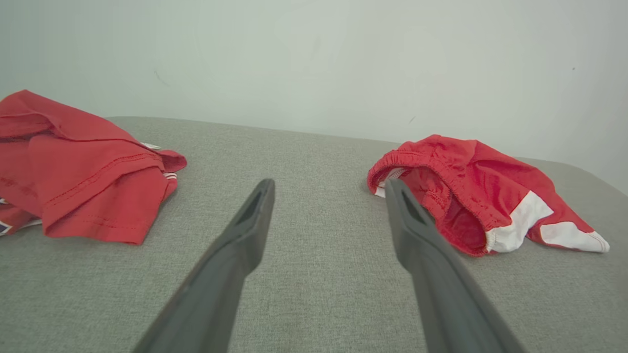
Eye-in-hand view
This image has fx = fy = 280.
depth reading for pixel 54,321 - 0.188m
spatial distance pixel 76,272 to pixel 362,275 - 0.223m
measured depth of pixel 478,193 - 0.313m
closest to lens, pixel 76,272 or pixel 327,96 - pixel 76,272
